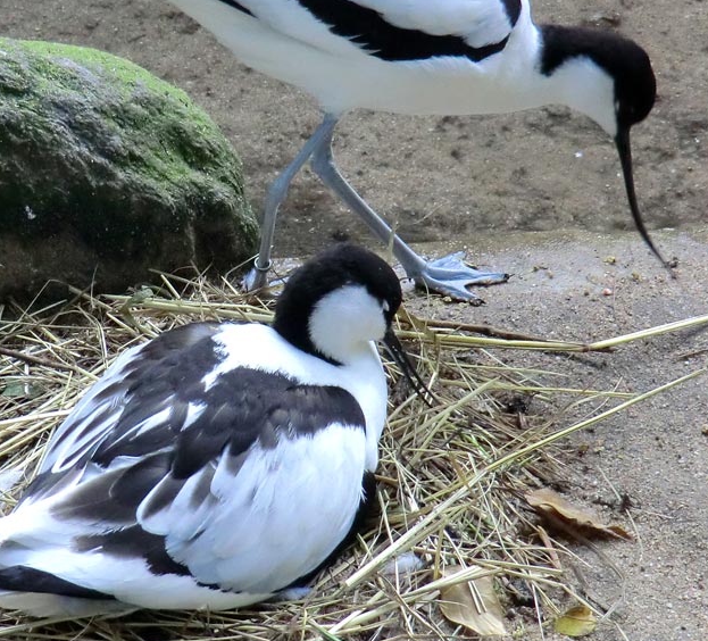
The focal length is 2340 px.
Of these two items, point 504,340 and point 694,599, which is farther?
point 504,340

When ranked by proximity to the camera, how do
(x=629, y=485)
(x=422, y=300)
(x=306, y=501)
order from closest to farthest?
(x=306, y=501) < (x=629, y=485) < (x=422, y=300)

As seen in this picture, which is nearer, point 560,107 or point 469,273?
point 469,273

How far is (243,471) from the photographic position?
194 inches

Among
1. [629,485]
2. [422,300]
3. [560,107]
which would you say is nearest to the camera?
[629,485]

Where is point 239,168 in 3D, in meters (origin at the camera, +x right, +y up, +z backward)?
(-0.38, 0.50, -7.65)

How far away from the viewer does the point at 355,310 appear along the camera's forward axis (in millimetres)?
5623

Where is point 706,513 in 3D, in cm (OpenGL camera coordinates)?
(88, -48, -587)

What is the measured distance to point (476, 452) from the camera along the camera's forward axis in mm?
6125

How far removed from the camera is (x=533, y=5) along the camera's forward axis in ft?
36.6

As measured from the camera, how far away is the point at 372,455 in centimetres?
556

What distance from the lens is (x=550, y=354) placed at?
22.7ft

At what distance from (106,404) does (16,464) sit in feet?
1.96

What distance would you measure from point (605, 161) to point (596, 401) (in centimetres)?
312

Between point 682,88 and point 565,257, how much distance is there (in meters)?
2.76

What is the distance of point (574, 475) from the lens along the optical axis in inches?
242

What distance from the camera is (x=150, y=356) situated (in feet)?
18.0

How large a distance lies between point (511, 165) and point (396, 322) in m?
2.79

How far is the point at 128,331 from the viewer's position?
21.7ft

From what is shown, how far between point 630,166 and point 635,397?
1.33 m

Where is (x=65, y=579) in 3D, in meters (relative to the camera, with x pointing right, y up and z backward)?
(-0.56, -0.50, -4.52)

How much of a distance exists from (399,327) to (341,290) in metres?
1.25

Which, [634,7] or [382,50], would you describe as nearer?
[382,50]
